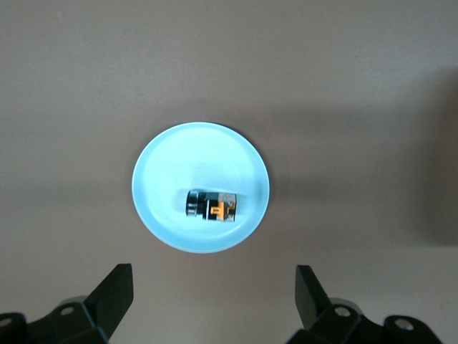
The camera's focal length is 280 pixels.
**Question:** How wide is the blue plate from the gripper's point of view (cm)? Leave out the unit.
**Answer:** 18.6

